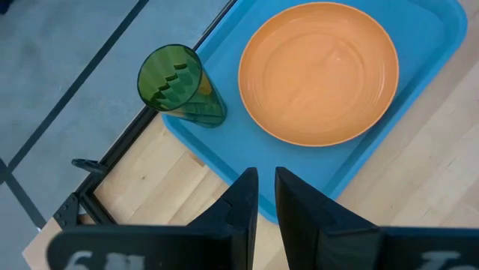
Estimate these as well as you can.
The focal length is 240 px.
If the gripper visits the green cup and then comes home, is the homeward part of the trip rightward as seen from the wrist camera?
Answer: yes
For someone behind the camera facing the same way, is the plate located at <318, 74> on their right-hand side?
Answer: yes
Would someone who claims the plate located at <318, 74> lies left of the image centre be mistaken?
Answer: yes
